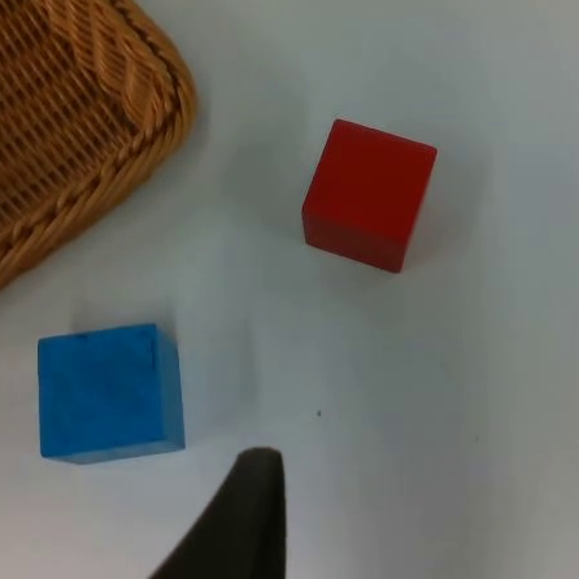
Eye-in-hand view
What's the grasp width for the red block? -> About 49 millimeters.
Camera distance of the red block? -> Roughly 352 millimeters from the viewpoint.
